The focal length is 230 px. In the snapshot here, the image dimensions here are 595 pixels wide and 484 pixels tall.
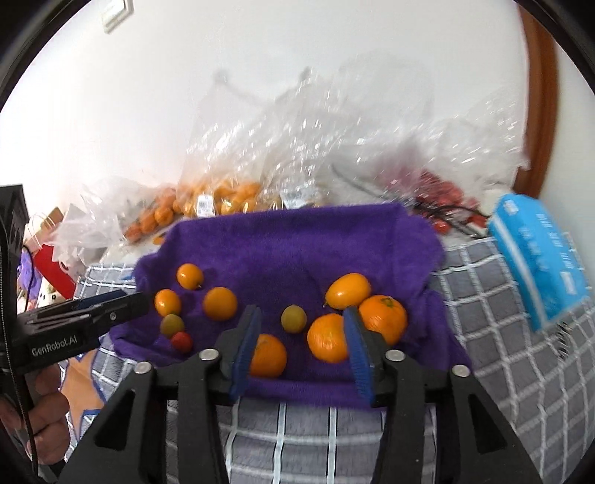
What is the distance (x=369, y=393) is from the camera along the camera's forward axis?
0.208ft

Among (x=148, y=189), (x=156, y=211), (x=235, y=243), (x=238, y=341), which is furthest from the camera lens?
(x=156, y=211)

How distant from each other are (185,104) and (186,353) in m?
0.40

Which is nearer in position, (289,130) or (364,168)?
(364,168)

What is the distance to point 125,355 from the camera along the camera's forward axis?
19.6 centimetres

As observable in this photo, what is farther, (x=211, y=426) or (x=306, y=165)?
(x=306, y=165)

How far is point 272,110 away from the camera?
0.29 m

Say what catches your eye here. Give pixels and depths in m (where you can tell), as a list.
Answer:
- purple towel (297, 242): 0.286 m
- blue packet (539, 252)
- yellow-green fruit (293, 317): 0.197 m

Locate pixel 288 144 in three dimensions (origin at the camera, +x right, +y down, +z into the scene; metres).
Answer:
(-0.019, -0.146, 0.284)

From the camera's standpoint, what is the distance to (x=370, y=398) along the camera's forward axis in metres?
0.06

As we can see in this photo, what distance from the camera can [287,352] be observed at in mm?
193

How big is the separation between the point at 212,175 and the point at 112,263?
273mm

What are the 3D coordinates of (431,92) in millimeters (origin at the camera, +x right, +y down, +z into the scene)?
(216, -268, 265)

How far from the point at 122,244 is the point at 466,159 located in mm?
671

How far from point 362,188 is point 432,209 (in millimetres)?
98

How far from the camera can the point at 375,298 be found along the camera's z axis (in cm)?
17.9

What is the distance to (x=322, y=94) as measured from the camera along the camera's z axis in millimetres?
272

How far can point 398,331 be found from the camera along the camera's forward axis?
0.16 metres
